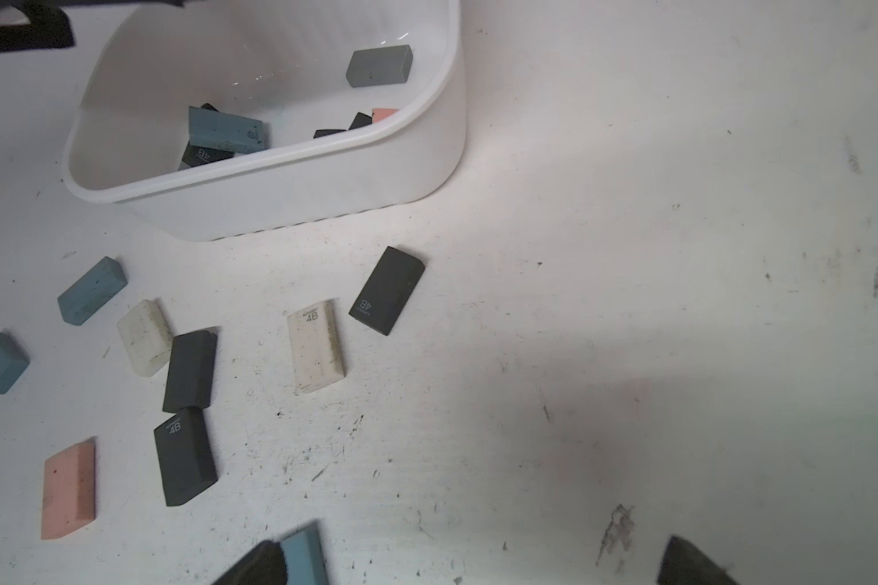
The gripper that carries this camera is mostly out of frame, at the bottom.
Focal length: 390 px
Figure out the distance from the fingertips to the pink eraser at (68, 468). (in millimetres) No need to be exact. Spell it out. Answer: Two hundred seventy-seven millimetres.
Compute the lateral displacement of the black eraser at (397, 272) from the center of the fingertips. (in millimetres) No need to be exact. Spell it out. Answer: Left forty-three millimetres.
If the end effector should aim straight at the white storage box at (256, 57), what in-plane move is needed? (in millimetres) No need to be exact. Spell it out. Answer: Left one hundred seventy-two millimetres, up one hundred thirty-eight millimetres.
To center the gripper on the white eraser at (313, 334), go left or right? Answer: Left.
